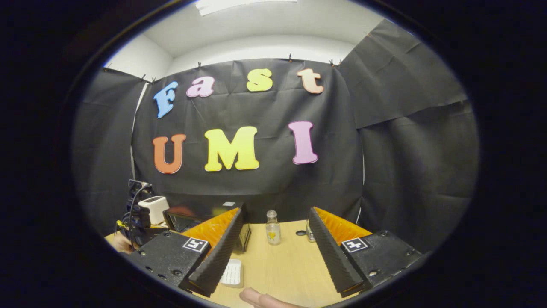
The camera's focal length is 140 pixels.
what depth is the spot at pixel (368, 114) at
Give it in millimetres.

I'd estimate 731 millimetres.

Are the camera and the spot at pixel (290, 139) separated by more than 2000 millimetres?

no

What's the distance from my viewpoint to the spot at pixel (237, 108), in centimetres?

Maybe 87.0 centimetres.

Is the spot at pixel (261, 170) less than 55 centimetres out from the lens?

no

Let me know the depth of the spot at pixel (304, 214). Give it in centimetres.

Looks like 87.6 centimetres.

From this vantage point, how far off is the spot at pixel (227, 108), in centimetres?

86.1 centimetres, roughly.

